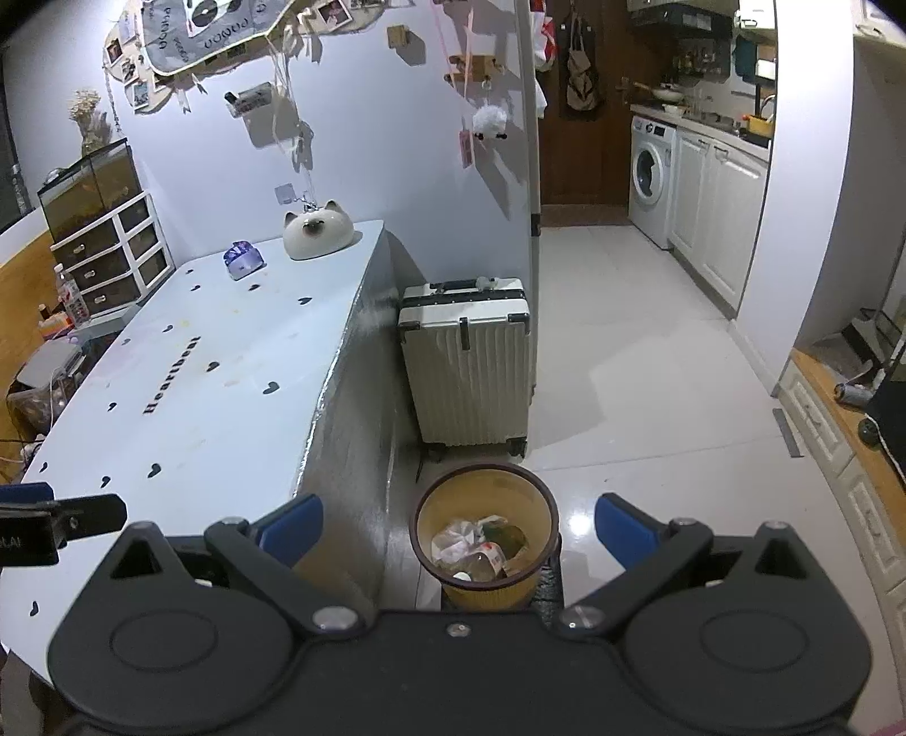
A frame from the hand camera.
Prompt: Tell me the distance from the viewpoint to the ribbed white suitcase at (464, 336).
Response: approx. 1.065 m

Prompt: How far does the yellow trash bin at (486, 489) lie from the point of view of this shot?
Response: approx. 0.785 m

Prompt: How much is the width of the ribbed white suitcase at (464, 336)?
Response: approx. 0.334 m

